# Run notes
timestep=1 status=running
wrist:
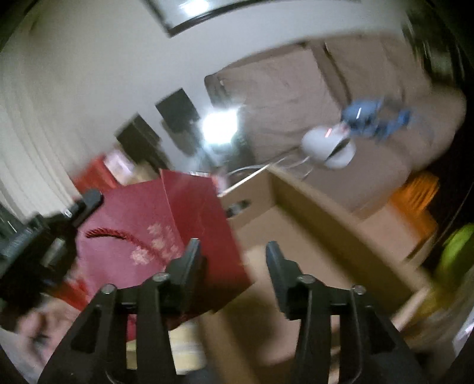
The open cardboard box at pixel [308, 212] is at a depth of 30.2 centimetres.
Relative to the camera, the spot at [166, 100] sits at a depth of 84.0 centimetres.
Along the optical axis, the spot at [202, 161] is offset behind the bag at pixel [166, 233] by 110.2 centimetres.
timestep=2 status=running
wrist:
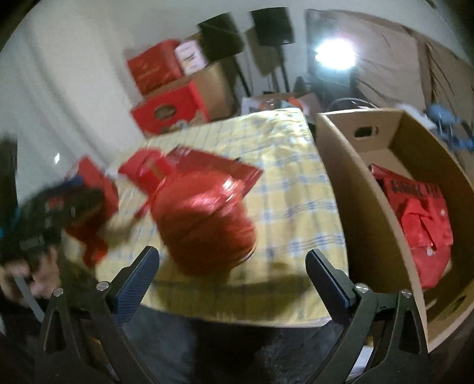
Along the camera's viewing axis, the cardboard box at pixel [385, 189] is 21.4 centimetres out.
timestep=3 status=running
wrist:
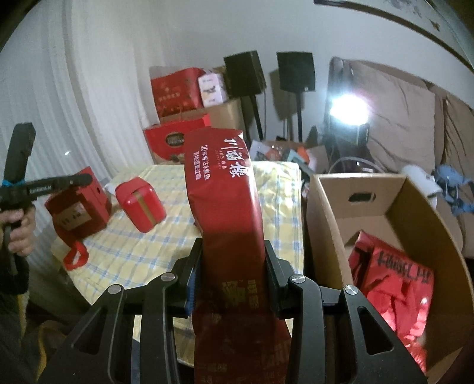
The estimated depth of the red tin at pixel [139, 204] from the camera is 26.8 centimetres.
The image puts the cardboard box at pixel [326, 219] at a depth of 22.0 centimetres.
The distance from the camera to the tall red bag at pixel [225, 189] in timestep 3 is 12.8 centimetres.
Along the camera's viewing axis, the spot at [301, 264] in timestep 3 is 20.8 centimetres out.
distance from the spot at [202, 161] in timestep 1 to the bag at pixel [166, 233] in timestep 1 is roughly 114.5 centimetres
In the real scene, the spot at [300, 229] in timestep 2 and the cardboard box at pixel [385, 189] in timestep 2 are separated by 17.5 centimetres, point to point.
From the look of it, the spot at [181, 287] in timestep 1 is 7.6 centimetres from the camera.
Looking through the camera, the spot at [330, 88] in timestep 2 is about 46.9 centimetres away.
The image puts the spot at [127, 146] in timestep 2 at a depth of 62.7 centimetres.
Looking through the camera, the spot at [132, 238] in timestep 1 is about 13.4 centimetres away.
